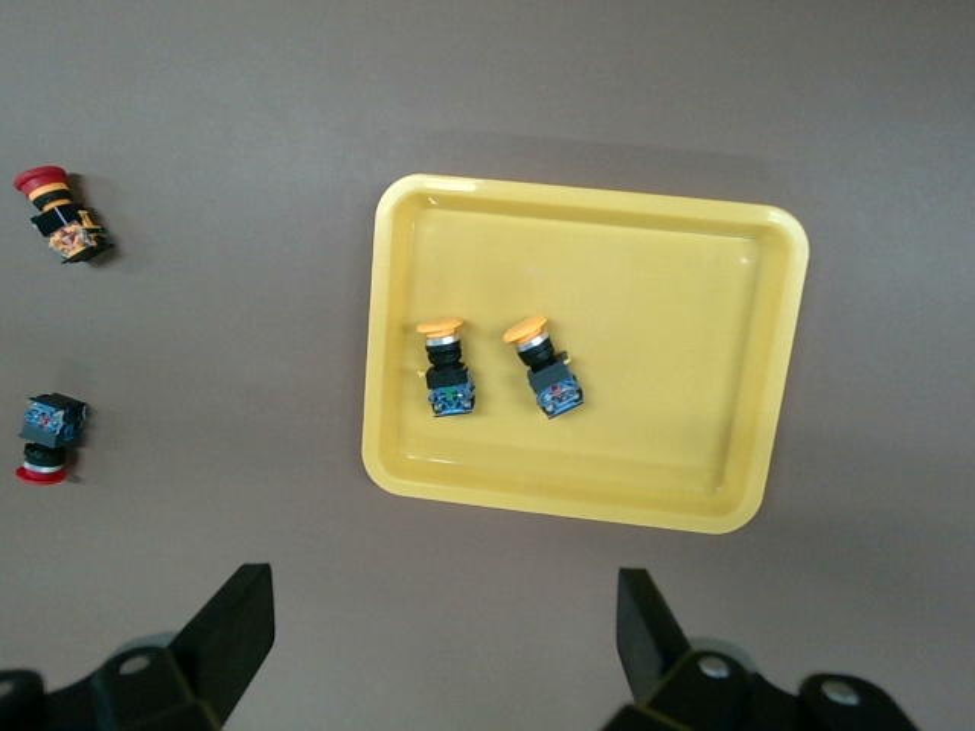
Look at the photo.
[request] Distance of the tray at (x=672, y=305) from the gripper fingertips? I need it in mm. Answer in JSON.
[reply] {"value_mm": 374}
